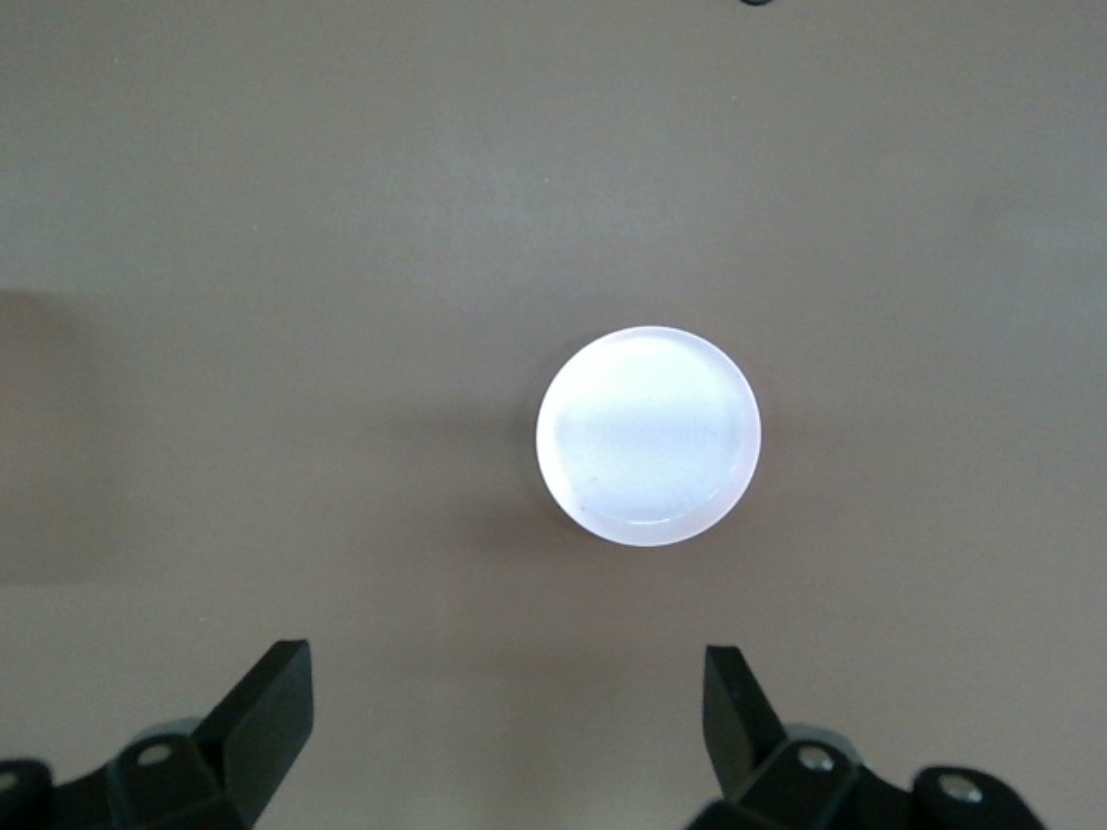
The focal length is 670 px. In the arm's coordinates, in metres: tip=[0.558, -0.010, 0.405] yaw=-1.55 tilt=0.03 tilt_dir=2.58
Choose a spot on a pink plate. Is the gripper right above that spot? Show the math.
Pink plate: at (649, 436)
Going straight down, the gripper lands at: (547, 424)
Gap right in the image ≈ 0.086 m
Gap up in the image ≈ -0.013 m
Image right, in the arm's axes = (cos(yaw), sin(yaw)) = (cos(-1.55), sin(-1.55)) = (0.021, -1.000)
Image up, in the arm's axes = (-sin(yaw), cos(yaw)) = (1.000, 0.021)
Move = gap right × image right + gap up × image up = 0.086 × (0.021, -1.000) + (-0.013) × (1.000, 0.021) = (-0.011, -0.086) m
Goal = tip + move = (0.558, -0.010) + (-0.011, -0.086) = (0.547, -0.096) m
Distance to move = √((-0.011)² + (-0.086)²) = 0.087 m
Lined up (within 0.02 m)? 0.087 ≥ 0.02, so no
